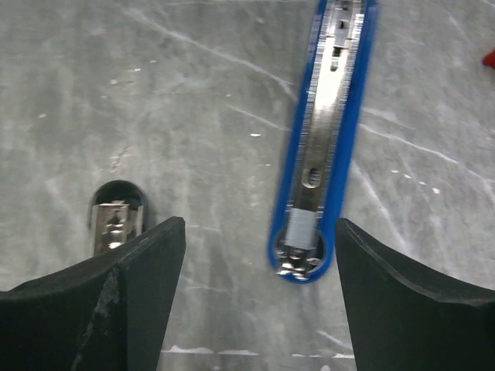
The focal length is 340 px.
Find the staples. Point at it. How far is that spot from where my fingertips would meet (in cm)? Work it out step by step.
Where the fingertips would meet: pixel (257, 226), depth ≈ 14.9 cm
Staples: pixel (298, 226), depth ≈ 17.7 cm
Forward = object depth - fingertip depth = 17.7 - 14.9 = 2.8 cm
Right of the fingertips ≈ 2.1 cm
Down from the fingertips ≈ 0.4 cm
Distance = √(forward² + right² + down²) = √(2.8² + 2.1² + 0.4²) = 3.5 cm
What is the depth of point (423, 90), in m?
0.223
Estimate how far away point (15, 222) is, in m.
0.182
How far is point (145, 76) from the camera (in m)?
0.203
